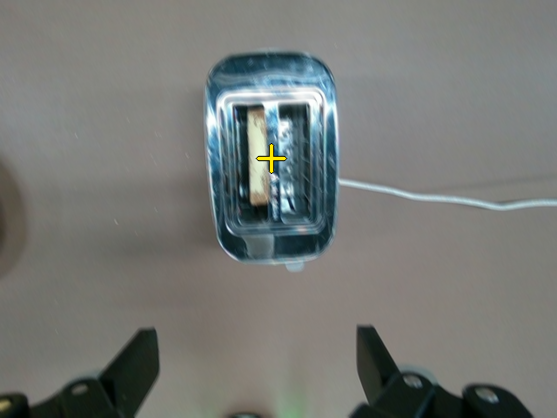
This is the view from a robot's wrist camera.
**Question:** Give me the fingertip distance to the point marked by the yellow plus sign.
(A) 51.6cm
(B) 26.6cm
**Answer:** (B)

